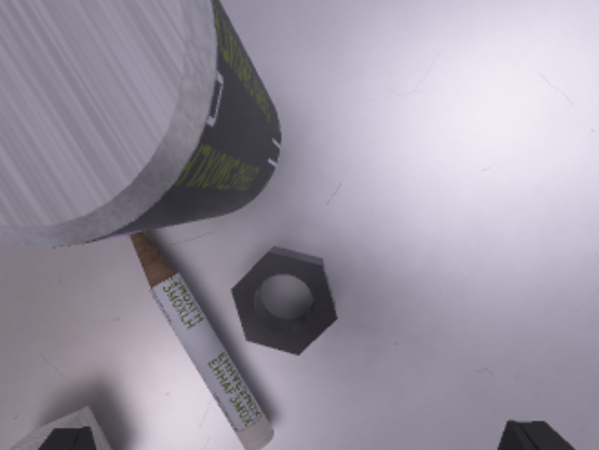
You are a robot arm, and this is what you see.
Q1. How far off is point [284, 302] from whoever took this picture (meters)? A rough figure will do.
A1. 0.19 m.

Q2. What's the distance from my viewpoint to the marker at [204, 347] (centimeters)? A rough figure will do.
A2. 18 cm.

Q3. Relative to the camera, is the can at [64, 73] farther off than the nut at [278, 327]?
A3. No.

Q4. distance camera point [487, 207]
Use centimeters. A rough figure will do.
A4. 19 cm.

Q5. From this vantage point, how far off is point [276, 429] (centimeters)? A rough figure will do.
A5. 20 cm.

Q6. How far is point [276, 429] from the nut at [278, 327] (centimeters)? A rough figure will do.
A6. 6 cm.

